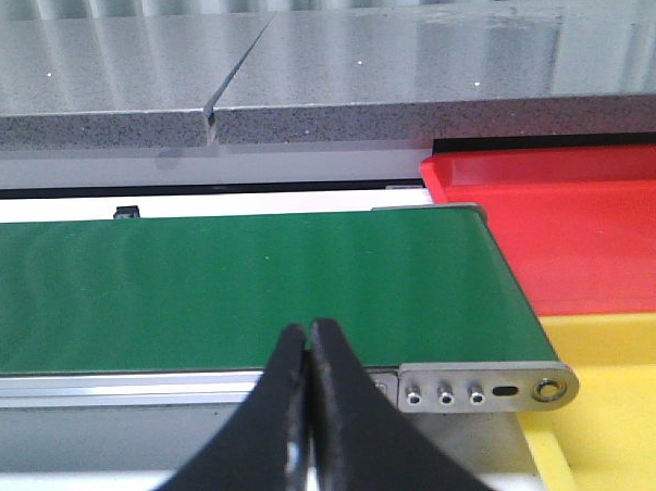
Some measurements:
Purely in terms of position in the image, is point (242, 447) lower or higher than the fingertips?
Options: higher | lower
lower
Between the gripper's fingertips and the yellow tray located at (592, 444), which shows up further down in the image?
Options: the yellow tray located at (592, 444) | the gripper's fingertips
the yellow tray located at (592, 444)
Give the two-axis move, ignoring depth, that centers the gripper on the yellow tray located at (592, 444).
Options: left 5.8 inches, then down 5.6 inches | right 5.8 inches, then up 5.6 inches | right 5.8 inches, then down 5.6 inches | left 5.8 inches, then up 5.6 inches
right 5.8 inches, then down 5.6 inches
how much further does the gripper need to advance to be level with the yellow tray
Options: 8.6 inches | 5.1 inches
5.1 inches
